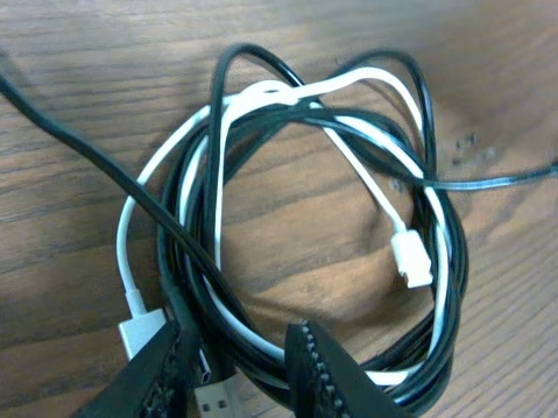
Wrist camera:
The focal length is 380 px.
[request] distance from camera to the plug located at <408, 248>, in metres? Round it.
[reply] 0.15 metres
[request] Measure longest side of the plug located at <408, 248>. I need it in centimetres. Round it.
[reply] 2 centimetres
